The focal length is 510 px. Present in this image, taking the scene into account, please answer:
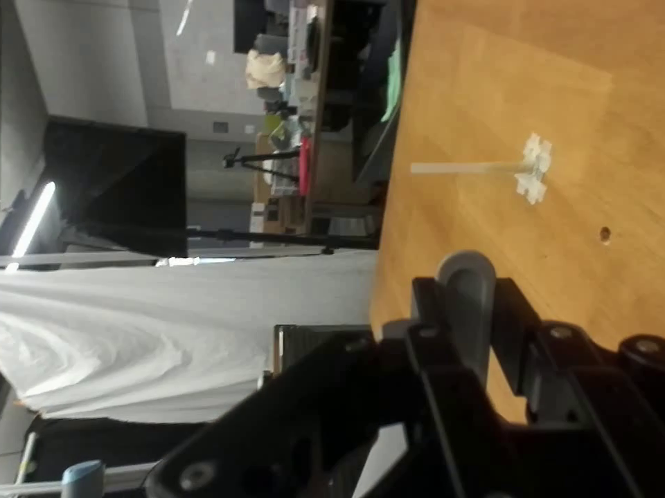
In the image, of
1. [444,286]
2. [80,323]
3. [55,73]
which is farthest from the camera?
[55,73]

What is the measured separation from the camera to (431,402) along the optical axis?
91mm

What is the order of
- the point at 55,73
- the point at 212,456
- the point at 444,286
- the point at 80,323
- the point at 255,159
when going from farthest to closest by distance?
1. the point at 55,73
2. the point at 255,159
3. the point at 80,323
4. the point at 444,286
5. the point at 212,456

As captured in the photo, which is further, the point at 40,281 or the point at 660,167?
the point at 40,281

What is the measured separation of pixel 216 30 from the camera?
5.148 m

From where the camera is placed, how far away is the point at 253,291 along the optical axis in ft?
6.658

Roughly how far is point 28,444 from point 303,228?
1764mm

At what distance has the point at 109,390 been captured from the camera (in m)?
2.529

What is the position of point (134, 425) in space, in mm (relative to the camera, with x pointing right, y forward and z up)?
(-1050, 2792, -940)

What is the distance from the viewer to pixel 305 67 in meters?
2.411

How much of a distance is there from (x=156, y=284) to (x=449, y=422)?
2.023m

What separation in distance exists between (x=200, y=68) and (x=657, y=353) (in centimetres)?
580.0

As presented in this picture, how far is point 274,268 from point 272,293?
142 mm

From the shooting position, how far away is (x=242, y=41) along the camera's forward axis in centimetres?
423.3

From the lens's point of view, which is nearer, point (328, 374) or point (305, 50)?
point (328, 374)

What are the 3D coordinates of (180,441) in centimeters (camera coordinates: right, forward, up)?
(-79.5, 274.3, -101.7)

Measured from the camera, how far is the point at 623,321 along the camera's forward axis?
0.274 m

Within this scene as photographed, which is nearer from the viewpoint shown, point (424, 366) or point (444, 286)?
point (424, 366)

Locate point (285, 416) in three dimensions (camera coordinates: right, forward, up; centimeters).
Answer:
(-0.9, 9.7, -3.2)

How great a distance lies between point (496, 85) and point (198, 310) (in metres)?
1.845

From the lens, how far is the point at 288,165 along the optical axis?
299.7 cm

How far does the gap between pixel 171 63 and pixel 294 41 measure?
3.144 m

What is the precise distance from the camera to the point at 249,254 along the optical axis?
2.009m
